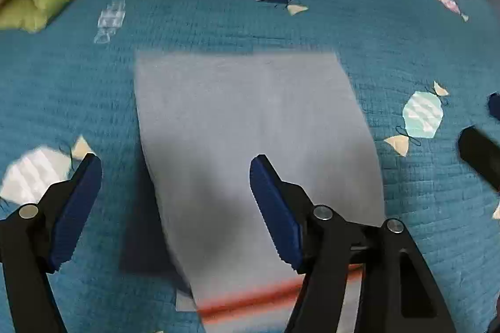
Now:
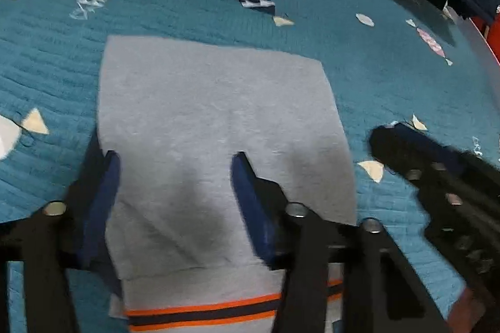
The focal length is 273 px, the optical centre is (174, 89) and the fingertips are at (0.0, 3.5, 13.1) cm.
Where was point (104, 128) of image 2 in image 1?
[148, 146]
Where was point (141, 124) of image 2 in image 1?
[183, 138]
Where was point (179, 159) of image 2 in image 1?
[220, 169]
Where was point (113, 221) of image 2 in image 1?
[170, 230]
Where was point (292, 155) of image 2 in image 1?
[320, 147]
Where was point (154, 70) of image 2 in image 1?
[185, 84]
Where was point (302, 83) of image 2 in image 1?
[321, 77]
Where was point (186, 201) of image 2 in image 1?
[230, 207]
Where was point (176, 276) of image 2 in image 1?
[231, 272]
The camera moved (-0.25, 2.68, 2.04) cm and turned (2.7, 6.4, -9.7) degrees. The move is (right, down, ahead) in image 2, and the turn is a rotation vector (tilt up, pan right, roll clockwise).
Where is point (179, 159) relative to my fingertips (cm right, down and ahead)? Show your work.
Match in image 1: (220, 169)
Lens distortion: small
With the camera's turn undone = (220, 169) rotated by (-2.7, -6.4, 9.7) degrees = (174, 186)
Parallax in y = 186 - 159 = 27 px
Pixels from centre = 186 - 89 = 97 px
Depth = (focal length × move down - pixels from centre × move ahead) / parallax = (273 × 2.68 - 97 × 2.04) / 27 = (731.64 - 197.88) / 27 = 533.76 / 27 = 19.8 cm
Right of the camera = (x - centre x) × depth / focal length = (179 - 174) × 19.8 / 273 = 0.4 cm
Down from the camera = (y - centre y) × depth / focal length = (159 - 89) × 19.8 / 273 = 5.1 cm
Offset = (right, down, depth) - fingertips = (0.4, 5.1, 19.8) - (0.0, 3.5, 13.1) = (0.4, 1.6, 6.7) cm
Between the fingers? no
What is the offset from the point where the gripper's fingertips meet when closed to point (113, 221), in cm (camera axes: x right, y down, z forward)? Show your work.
Match in image 1: (170, 230)
Lens distortion: too large to triangulate
Depth by eye ≈ 16.8 cm
Right of the camera ≈ -4.2 cm
Down from the camera ≈ 9.1 cm
Offset = (right, down, depth) - fingertips = (-4.2, 9.1, 16.8) - (0.0, 3.5, 13.1) = (-4.2, 5.6, 3.7) cm
Between the fingers? no
